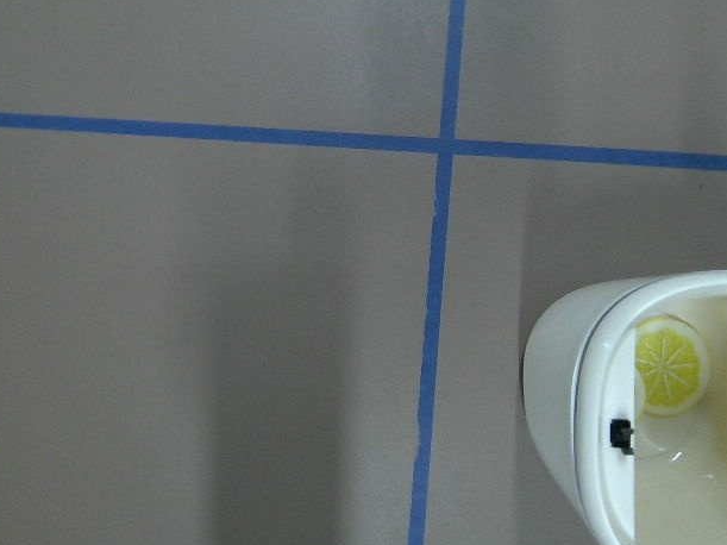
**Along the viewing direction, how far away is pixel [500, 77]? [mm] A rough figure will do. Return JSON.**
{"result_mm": 360}

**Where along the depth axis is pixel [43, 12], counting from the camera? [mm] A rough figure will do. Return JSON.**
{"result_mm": 381}

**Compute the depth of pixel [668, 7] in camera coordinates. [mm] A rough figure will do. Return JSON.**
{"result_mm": 355}

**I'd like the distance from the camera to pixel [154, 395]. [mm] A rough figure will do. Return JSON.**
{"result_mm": 371}

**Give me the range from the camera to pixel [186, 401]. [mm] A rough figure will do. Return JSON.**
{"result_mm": 369}

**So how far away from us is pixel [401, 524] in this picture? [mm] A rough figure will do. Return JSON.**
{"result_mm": 358}

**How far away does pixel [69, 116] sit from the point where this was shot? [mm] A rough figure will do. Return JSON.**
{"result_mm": 378}

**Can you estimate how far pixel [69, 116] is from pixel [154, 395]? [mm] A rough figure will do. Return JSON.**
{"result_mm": 201}

